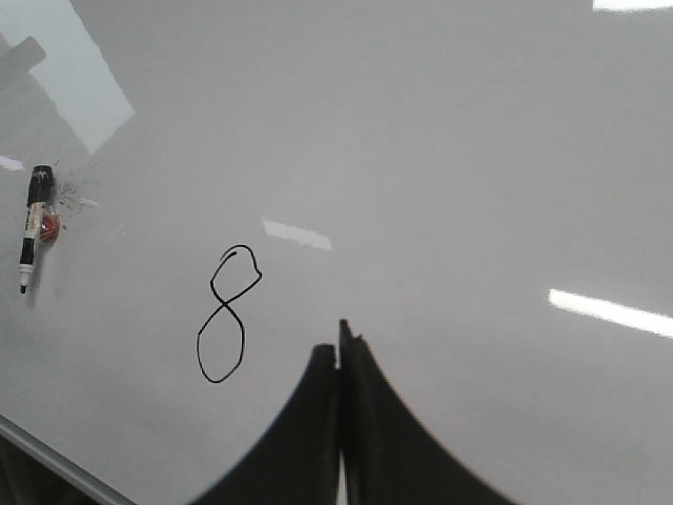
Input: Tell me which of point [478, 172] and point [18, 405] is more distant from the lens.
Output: point [18, 405]
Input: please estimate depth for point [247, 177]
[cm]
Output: approx. 48.7 cm
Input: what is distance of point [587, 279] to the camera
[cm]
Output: approx. 34.5 cm
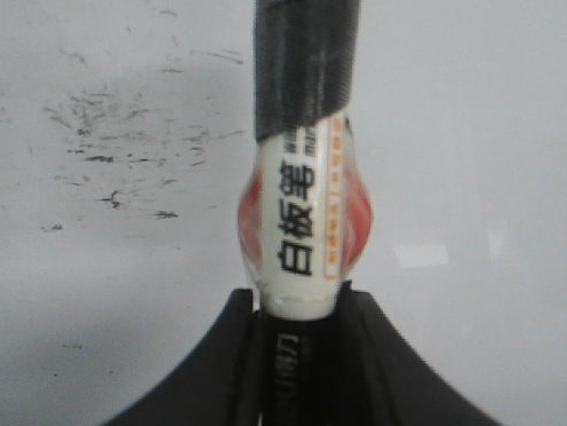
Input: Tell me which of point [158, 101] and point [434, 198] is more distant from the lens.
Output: point [434, 198]
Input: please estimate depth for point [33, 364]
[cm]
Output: approx. 24.3 cm
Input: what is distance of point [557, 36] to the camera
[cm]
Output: approx. 19.5 cm
